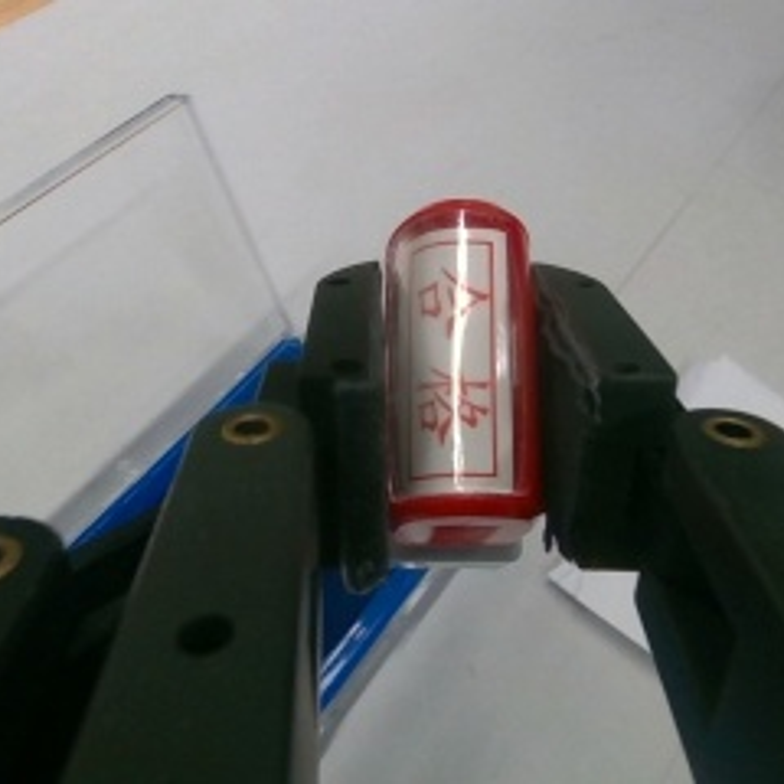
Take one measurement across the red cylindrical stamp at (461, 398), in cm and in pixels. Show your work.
Actual span ≈ 5.2 cm
Edge pixels: (455, 200), (467, 550)
Apparent span = √((467 − 455)² + (550 − 200)²) = 350 px
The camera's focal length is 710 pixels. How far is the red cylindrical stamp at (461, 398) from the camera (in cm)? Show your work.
Distance = focal length × actual span ÷ apparent span = 710 × 5.2 ÷ 350 = 10.5 cm
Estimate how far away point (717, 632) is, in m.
0.07
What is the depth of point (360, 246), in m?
0.28
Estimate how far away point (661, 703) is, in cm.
20.2
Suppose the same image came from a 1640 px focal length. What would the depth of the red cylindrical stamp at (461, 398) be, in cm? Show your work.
Distance = focal length × actual span ÷ apparent span = 1640 × 5.2 ÷ 350 = 24.4 cm
